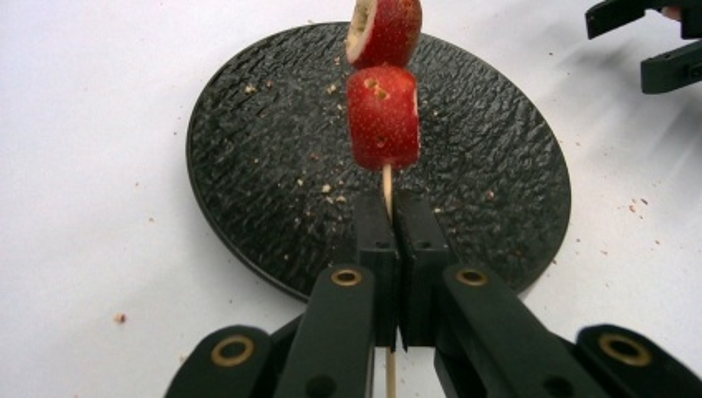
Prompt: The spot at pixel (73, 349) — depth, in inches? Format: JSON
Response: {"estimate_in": 5.6}

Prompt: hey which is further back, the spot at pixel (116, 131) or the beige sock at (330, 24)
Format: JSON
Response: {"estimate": null}

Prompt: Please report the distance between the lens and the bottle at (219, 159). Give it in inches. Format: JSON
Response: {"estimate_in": null}

